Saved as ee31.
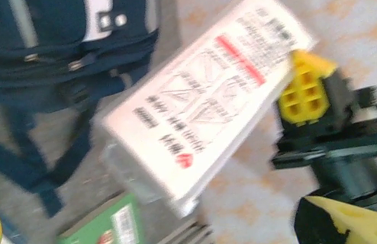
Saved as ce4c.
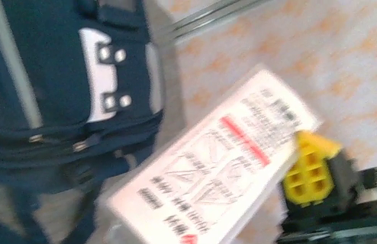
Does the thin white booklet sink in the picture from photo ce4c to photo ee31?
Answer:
no
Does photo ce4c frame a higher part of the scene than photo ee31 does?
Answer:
yes
